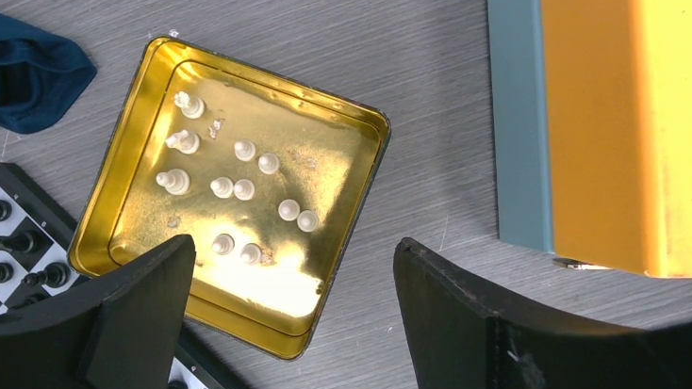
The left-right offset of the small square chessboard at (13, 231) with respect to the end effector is 21.7 cm to the left.
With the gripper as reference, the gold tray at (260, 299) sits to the left.
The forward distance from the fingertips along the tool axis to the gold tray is 5.7 cm.
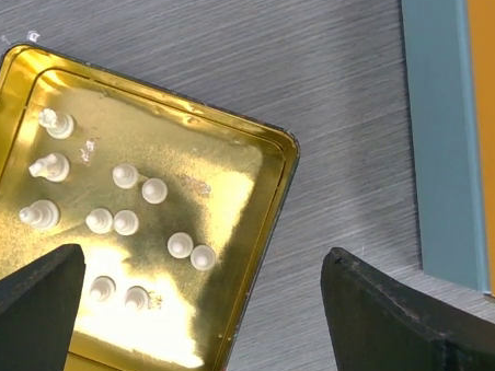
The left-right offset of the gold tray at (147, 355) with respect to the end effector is 3.5 cm to the left.
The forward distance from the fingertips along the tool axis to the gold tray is 3.5 cm.
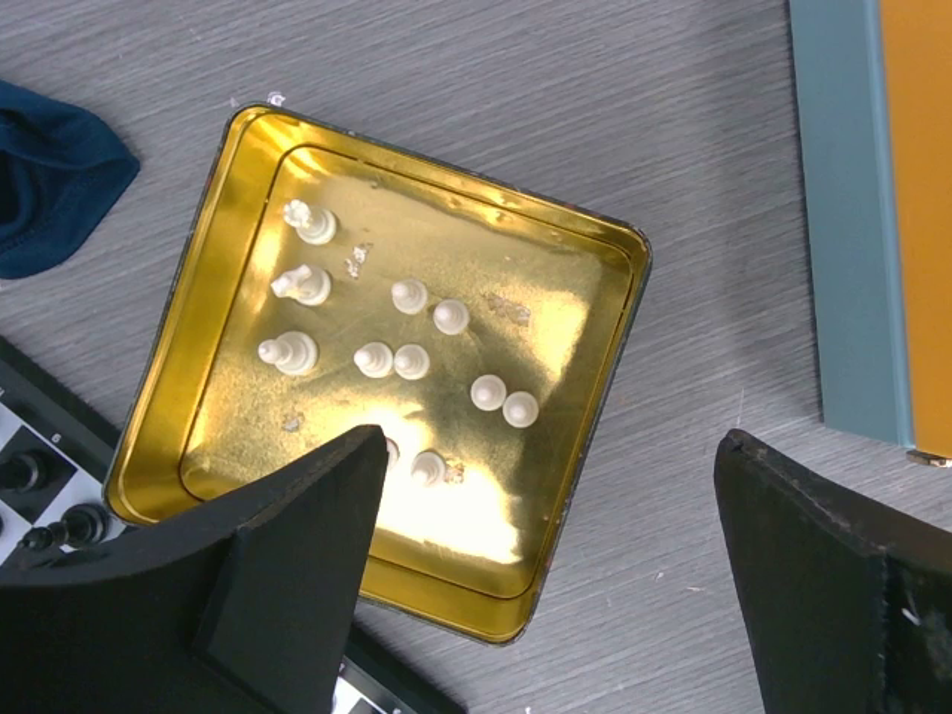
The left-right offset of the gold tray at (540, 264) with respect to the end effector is 0.4 cm to the left.
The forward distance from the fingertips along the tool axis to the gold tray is 14.1 cm.
